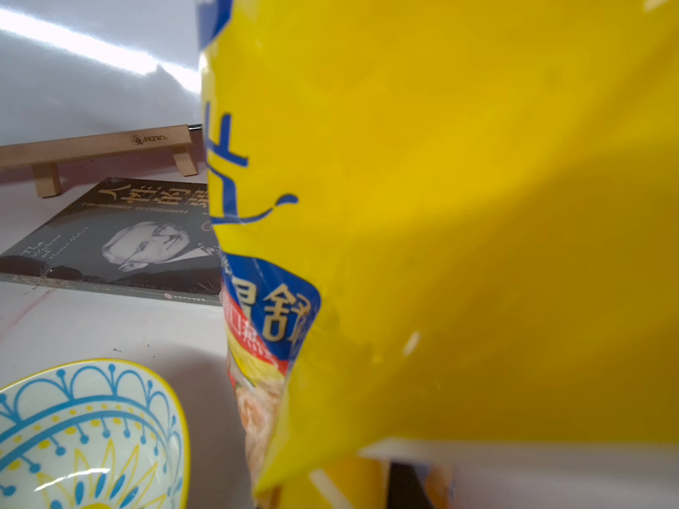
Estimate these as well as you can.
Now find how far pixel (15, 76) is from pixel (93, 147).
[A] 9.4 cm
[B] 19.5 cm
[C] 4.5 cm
A

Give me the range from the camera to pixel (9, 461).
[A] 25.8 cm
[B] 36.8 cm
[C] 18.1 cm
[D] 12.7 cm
D

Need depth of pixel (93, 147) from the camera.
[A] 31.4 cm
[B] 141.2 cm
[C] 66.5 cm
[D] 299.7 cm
A

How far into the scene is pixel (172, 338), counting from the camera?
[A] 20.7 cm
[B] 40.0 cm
A

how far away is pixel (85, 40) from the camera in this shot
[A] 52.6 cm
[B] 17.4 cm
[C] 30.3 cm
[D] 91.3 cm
C

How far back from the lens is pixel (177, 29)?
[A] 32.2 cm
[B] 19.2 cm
A

